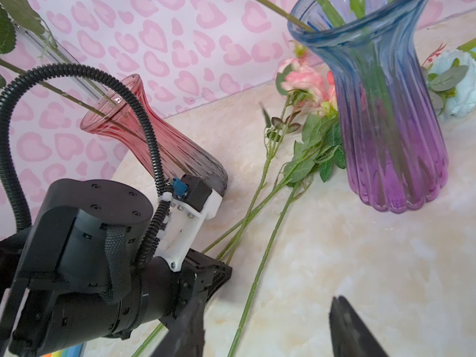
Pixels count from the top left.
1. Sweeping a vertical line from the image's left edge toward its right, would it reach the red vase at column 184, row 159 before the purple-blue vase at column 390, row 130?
Yes.
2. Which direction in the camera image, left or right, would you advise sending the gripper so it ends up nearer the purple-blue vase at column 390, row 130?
Right.
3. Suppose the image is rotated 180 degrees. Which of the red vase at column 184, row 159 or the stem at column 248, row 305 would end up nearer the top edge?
The stem.
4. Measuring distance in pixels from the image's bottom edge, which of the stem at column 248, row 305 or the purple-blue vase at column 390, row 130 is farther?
The purple-blue vase.
